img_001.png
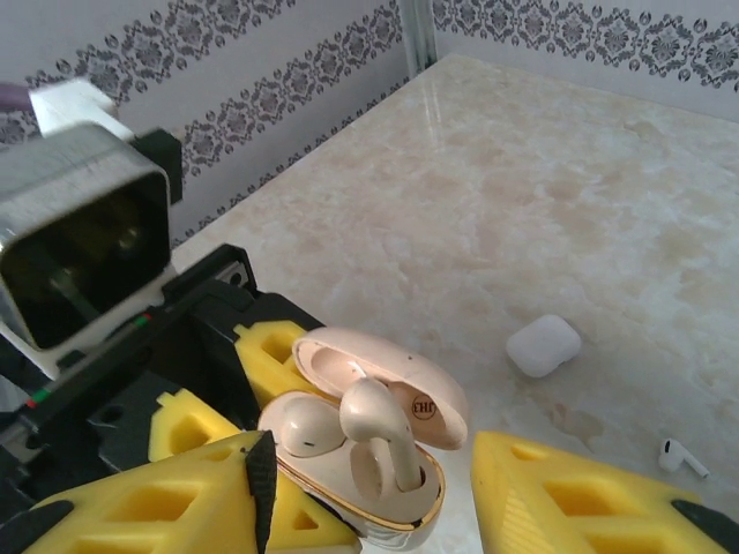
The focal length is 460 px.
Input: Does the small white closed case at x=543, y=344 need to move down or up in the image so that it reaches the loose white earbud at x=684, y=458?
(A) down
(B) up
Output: A
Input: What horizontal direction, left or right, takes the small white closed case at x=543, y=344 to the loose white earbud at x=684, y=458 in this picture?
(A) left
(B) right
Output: B
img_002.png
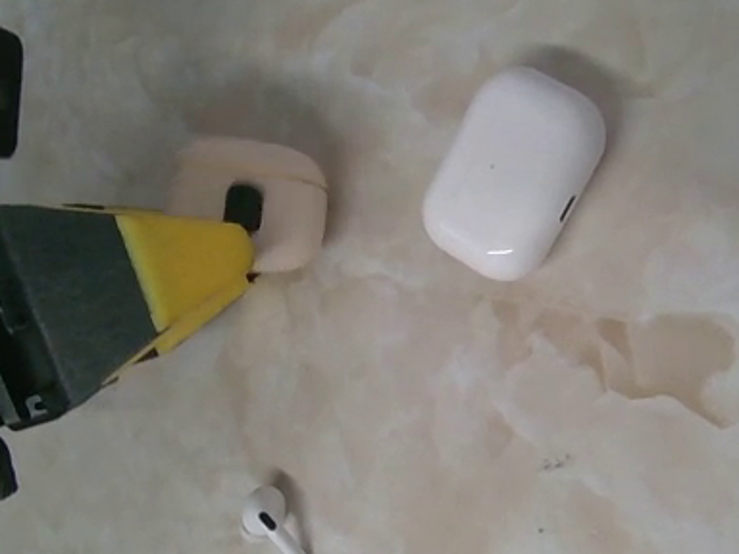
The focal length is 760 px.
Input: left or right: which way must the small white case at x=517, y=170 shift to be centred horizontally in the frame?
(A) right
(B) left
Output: B
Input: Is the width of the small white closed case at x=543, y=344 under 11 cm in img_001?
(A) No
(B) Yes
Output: B
